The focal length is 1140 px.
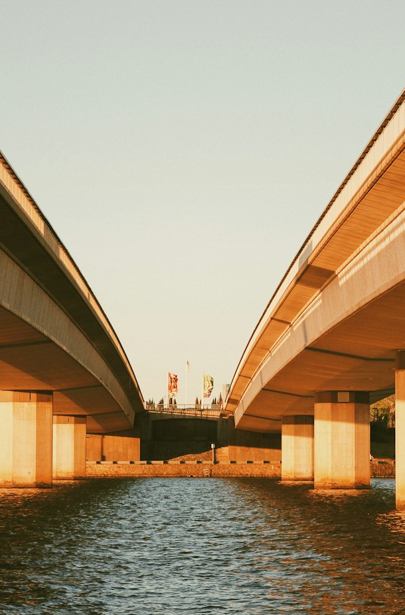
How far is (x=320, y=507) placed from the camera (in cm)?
5230

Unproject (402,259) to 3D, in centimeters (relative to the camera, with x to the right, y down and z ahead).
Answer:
(529, -128, 3030)

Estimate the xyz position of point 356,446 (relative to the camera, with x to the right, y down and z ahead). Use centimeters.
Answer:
(978, 878, 7292)

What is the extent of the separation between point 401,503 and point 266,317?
51.5 ft

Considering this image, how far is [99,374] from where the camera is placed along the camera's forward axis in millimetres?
68983

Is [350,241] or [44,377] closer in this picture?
[350,241]

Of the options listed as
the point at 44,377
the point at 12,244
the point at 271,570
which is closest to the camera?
the point at 271,570

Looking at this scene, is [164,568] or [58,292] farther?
[58,292]

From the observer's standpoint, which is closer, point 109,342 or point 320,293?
point 320,293

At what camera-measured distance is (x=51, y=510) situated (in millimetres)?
50294

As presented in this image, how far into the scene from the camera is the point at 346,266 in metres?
40.5

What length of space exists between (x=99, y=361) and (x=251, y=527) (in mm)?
29656

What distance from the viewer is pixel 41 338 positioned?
46.5 metres

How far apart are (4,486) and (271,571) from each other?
1933 inches

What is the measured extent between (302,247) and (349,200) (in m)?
11.6

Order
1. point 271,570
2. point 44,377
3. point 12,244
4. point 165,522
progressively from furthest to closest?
point 44,377
point 165,522
point 12,244
point 271,570

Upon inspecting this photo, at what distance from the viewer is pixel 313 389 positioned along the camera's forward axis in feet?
230

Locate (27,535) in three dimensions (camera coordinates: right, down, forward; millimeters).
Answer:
(-5593, 7295, 36664)

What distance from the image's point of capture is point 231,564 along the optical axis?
2839 centimetres

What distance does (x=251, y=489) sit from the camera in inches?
3038

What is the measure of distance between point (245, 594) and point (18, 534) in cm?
1590

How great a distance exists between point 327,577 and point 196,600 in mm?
4838

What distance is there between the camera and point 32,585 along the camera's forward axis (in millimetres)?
24340
